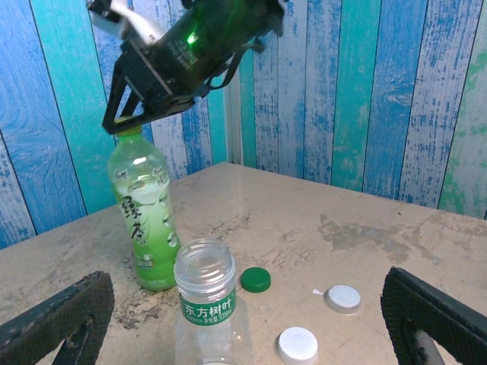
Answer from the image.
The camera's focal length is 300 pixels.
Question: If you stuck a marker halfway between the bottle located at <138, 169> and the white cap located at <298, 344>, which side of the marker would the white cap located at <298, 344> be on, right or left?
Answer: right

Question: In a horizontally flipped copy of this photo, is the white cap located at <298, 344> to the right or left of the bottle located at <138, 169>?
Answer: left

